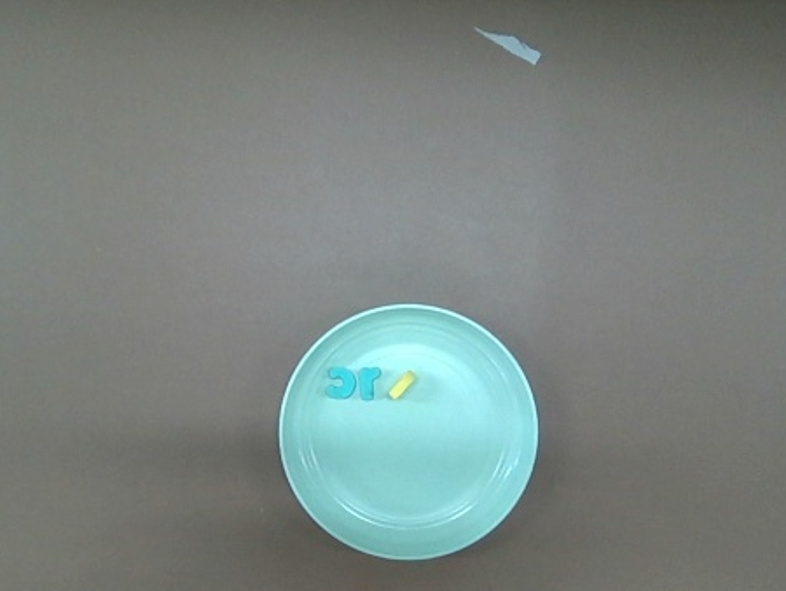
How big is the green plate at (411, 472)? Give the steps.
Physical size ≈ 19.6 cm
Opposite edges: (280, 431), (537, 431)
Size in pixels = 537 - 280 = 257 px
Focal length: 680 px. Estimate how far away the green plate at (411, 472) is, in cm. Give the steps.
Depth = focal length · physical size / size in pixels = 680 · 19.6 / 257 = 51.9 cm
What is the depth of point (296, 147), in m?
0.532
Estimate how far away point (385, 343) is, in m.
0.530
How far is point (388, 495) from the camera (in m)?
0.540
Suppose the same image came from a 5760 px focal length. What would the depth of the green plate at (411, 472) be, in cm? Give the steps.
Depth = focal length · physical size / size in pixels = 5760 · 19.6 / 257 = 439.3 cm
